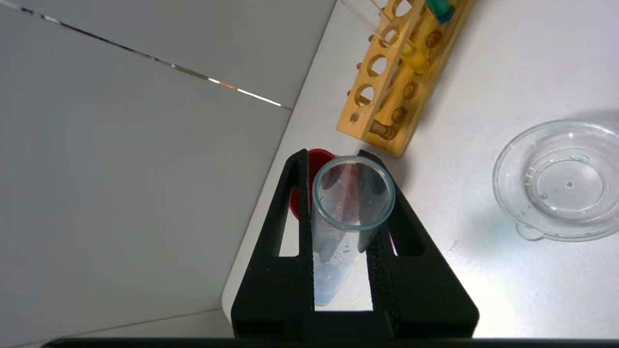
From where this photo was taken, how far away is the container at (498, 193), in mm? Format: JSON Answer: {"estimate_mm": 274}
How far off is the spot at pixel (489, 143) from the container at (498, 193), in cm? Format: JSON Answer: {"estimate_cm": 5.1}
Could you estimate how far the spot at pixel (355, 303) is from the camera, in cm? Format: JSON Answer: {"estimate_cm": 37.6}
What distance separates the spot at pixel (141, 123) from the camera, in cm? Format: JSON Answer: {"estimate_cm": 38.3}
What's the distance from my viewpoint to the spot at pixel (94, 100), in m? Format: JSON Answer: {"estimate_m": 0.342}
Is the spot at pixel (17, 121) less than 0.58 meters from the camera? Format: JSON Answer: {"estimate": true}
